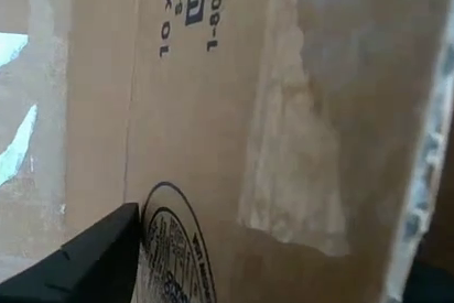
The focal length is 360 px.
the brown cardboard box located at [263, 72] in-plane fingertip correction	right by 0.00 m, up by 0.05 m
